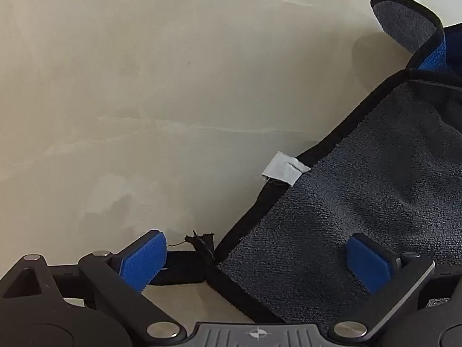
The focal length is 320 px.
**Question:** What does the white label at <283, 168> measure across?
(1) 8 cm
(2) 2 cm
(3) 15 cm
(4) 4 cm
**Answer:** (2) 2 cm

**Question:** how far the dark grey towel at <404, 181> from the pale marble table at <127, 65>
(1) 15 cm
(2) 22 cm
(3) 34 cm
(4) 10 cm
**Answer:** (2) 22 cm

